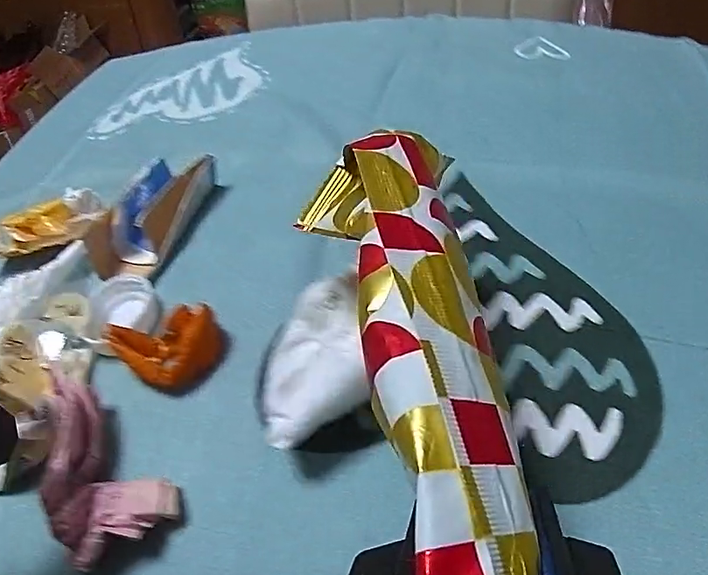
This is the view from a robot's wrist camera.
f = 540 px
**Question:** How far away does the white crumpled paper wad at [317, 368] sit from the point where this was shot?
a. 48.3 centimetres b. 80.3 centimetres c. 17.5 centimetres d. 29.0 centimetres
**Answer:** c

**Question:** How far away does the spot at [630, 418] sit from the point where this was shot?
a. 10.6 centimetres b. 16.2 centimetres
**Answer:** b

**Question:** How far away does the spot at [466, 64] sit from the point where this was shot?
a. 71.4 centimetres b. 37.1 centimetres c. 264.0 centimetres d. 137.3 centimetres
**Answer:** b

**Question:** How far away does the spot at [698, 451] sit from the point where this was shot?
a. 31.4 centimetres b. 14.8 centimetres
**Answer:** b

**Question:** How far away does the spot at [452, 501] sit from the point where this was shot?
a. 4.9 centimetres b. 13.5 centimetres c. 22.5 centimetres d. 8.1 centimetres
**Answer:** d

**Question:** How far away does the spot at [217, 126] sit from the point where this was shot?
a. 35.8 centimetres b. 18.2 centimetres c. 9.3 centimetres
**Answer:** a

**Question:** what depth is the spot at [703, 250] at
a. 83.8 centimetres b. 42.0 centimetres c. 21.1 centimetres d. 10.6 centimetres
**Answer:** c

**Question:** Give me the range from the camera to the spot at [324, 21].
a. 60.6 centimetres b. 256.4 centimetres c. 124.7 centimetres
**Answer:** a

